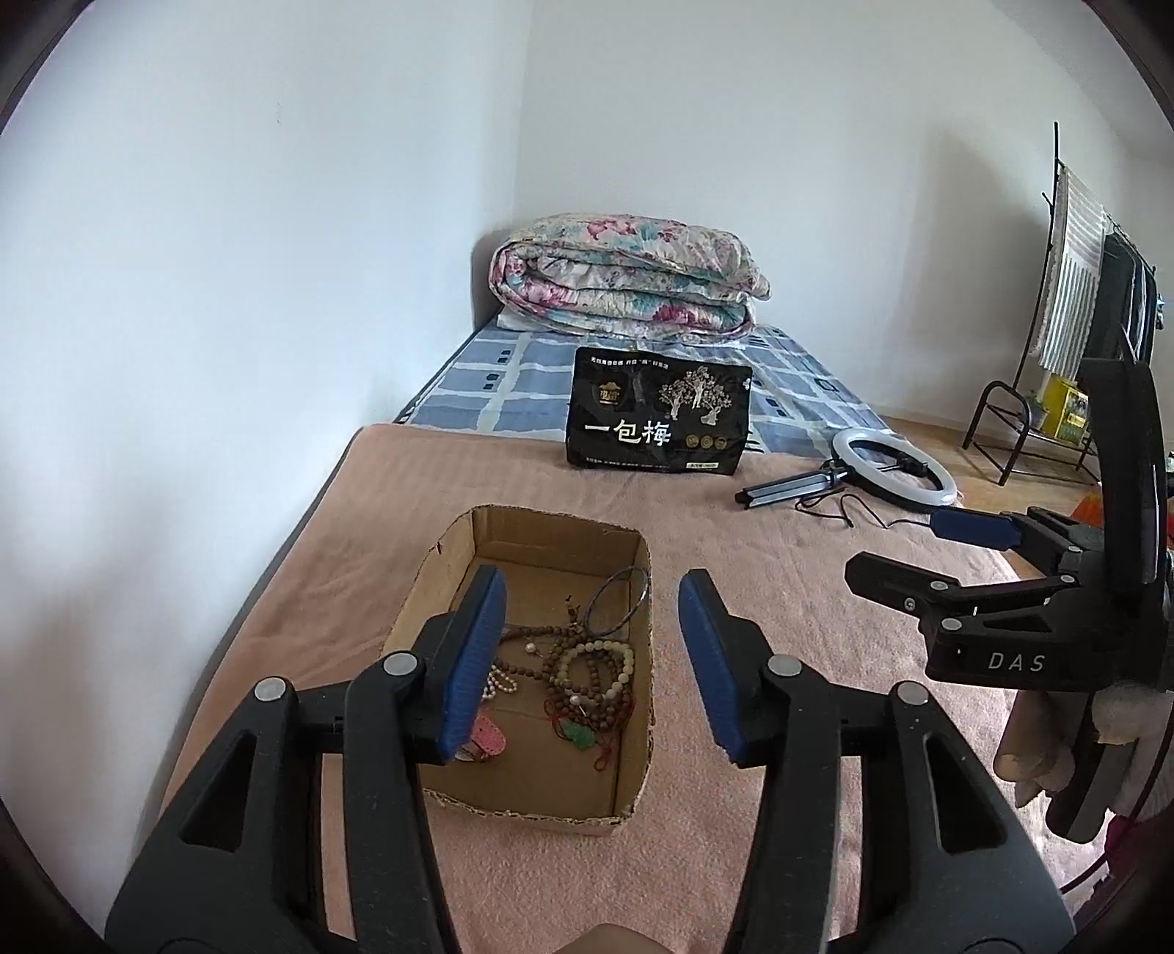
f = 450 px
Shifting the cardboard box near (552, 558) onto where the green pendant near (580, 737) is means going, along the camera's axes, 29 millimetres right, 102 millimetres down and 148 millimetres back.
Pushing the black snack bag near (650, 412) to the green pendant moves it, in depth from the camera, closer
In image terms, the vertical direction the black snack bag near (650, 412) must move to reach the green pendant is down.
